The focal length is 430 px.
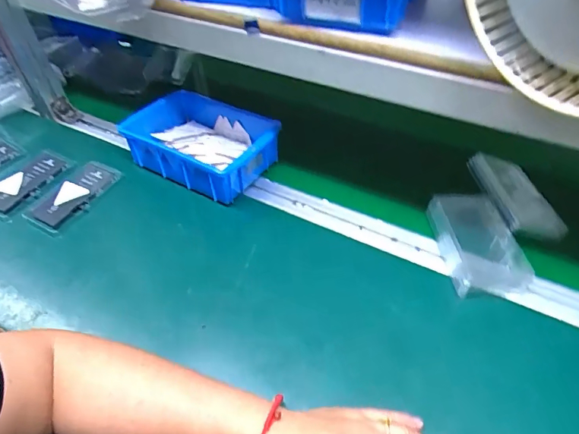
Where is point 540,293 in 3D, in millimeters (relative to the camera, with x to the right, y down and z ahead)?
(267, 81, 456)

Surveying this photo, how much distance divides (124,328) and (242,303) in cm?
14.0

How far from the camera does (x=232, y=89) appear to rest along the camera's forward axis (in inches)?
34.33

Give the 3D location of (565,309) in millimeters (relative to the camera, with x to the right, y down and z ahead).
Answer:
(288, 97, 447)

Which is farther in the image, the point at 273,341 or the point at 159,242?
the point at 159,242

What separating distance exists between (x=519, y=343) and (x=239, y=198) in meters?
0.364

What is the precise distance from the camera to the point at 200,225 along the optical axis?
56.5 cm

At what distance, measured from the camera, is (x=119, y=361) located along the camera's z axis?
378 mm

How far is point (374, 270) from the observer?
49.1 cm

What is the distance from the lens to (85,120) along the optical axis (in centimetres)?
74.0

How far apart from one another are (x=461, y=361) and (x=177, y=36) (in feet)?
1.598

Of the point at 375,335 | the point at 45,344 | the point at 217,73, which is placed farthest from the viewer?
the point at 217,73

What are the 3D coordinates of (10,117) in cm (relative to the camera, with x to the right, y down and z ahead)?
(-49.1, -17.4, 75.4)

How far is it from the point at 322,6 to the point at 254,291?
0.301 m

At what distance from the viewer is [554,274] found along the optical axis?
513mm

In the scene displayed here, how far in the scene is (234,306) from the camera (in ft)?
1.555

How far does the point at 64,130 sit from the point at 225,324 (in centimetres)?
51.0

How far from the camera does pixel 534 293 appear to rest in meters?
0.458

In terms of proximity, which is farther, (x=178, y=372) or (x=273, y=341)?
(x=273, y=341)

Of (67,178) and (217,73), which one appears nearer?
(67,178)

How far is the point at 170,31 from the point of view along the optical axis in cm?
52.7

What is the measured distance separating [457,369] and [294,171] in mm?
337

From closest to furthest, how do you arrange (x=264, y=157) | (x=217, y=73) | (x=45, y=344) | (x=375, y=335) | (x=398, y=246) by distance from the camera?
1. (x=45, y=344)
2. (x=375, y=335)
3. (x=398, y=246)
4. (x=264, y=157)
5. (x=217, y=73)
